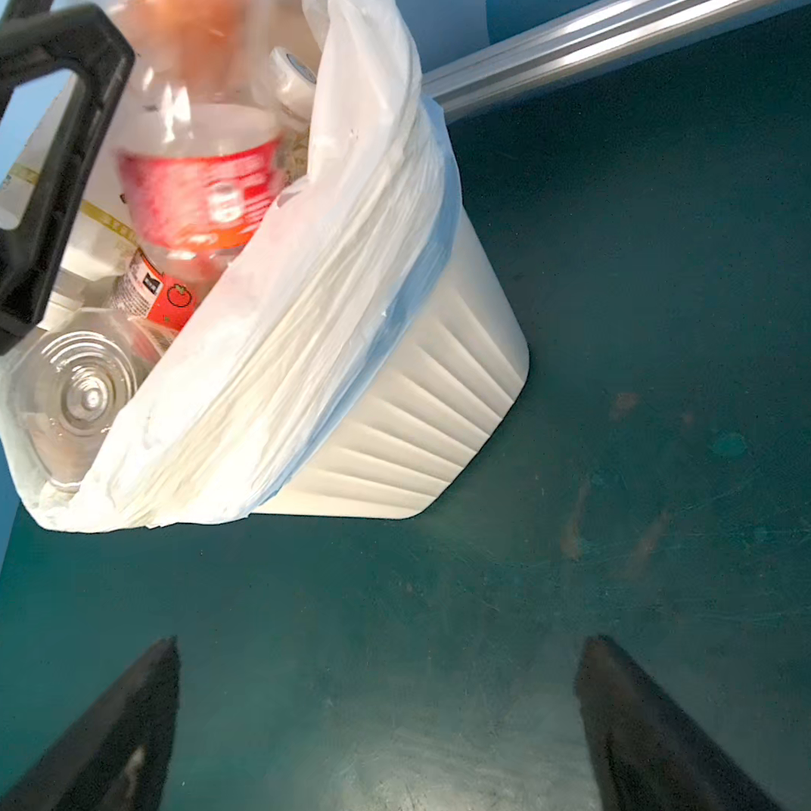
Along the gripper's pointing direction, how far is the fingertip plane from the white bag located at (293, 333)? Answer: 4 in
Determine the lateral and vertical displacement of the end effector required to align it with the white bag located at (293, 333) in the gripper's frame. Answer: Left 1 in; up 1 in
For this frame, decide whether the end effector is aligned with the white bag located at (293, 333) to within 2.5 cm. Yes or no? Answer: No
